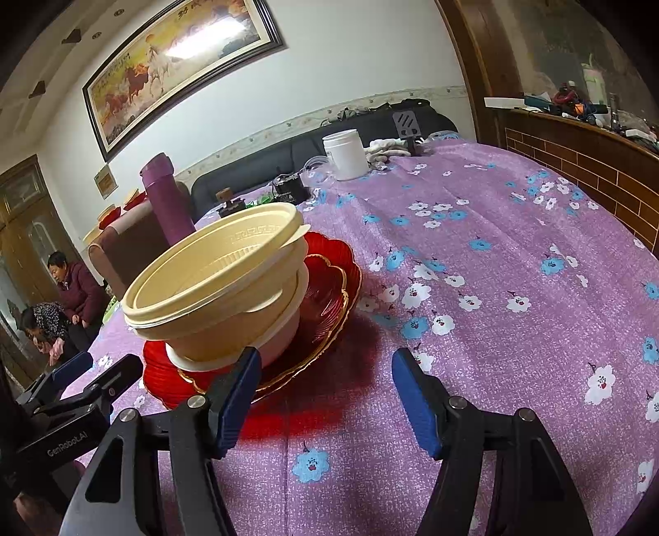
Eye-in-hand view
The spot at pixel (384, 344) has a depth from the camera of 18 cm.
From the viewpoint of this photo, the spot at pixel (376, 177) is 48 cm away.
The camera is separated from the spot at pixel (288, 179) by 49 cm.
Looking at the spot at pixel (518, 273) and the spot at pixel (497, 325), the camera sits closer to the spot at pixel (497, 325).
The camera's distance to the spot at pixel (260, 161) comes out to 147 cm.
